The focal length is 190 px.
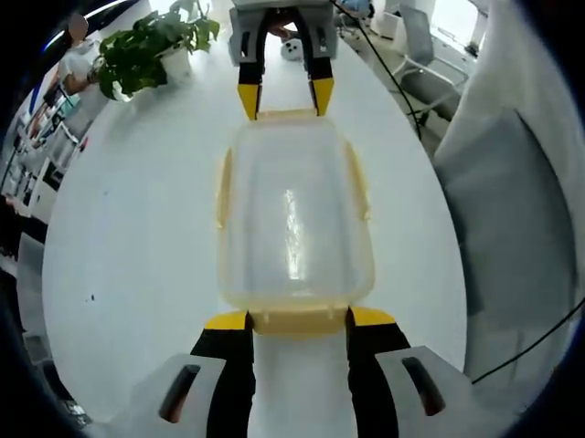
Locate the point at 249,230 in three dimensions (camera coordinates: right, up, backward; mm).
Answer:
(-48, -11, -193)

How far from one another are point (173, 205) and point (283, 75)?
347mm

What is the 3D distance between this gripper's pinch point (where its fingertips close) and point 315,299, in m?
0.051

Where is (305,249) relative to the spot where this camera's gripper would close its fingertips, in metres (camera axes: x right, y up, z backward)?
(0.010, 0.022, -0.060)

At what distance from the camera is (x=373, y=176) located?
0.235 meters

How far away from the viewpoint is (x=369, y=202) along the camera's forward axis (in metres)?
0.222

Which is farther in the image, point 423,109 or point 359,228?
point 423,109

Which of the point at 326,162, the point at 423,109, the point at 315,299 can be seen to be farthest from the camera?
the point at 423,109

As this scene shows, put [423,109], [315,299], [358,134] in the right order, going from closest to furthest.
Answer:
[315,299]
[358,134]
[423,109]

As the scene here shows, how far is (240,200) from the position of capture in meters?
0.204

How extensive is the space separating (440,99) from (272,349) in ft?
4.346

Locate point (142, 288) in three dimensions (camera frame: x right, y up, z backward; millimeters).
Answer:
(-210, -94, -187)

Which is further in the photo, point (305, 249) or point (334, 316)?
point (305, 249)

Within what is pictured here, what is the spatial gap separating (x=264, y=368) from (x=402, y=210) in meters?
0.242

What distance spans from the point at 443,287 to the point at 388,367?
200mm

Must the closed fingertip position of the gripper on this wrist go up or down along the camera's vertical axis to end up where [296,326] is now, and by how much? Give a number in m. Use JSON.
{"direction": "down", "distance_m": 0.020}

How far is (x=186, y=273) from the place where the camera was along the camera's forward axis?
196 mm

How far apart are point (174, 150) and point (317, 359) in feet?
1.204

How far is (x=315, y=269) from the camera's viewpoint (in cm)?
17.7

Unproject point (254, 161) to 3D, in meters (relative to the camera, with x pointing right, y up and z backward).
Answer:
(-0.051, 0.068, -0.219)

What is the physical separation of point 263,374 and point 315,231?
0.166 meters

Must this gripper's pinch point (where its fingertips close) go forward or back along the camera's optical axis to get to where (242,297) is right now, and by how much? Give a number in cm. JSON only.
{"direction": "forward", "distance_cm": 4.6}

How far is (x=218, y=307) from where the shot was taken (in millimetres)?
182

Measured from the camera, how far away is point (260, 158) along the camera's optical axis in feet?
0.722

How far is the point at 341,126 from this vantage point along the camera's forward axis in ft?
0.885

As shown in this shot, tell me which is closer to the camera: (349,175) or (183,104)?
(349,175)

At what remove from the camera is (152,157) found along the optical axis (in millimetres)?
269
